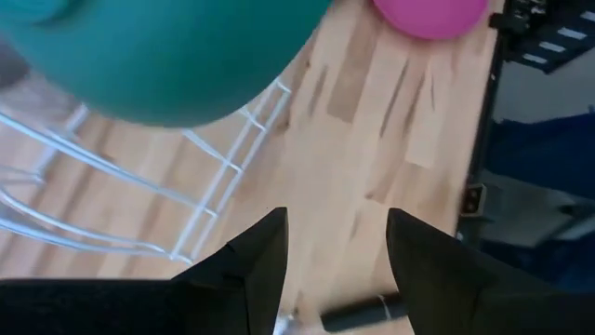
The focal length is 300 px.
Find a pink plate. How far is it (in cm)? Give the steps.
Position in the image: (430, 19)
Edges: (387, 19), (479, 19)
Apparent size = 479 - 387 = 92 px
True size ~ 14.8 cm
Depth = focal length * true size / apparent size = 300 * 14.8 / 92 = 48.3 cm
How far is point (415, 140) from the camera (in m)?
0.457
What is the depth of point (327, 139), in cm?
45.3
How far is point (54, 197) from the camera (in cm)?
42.4
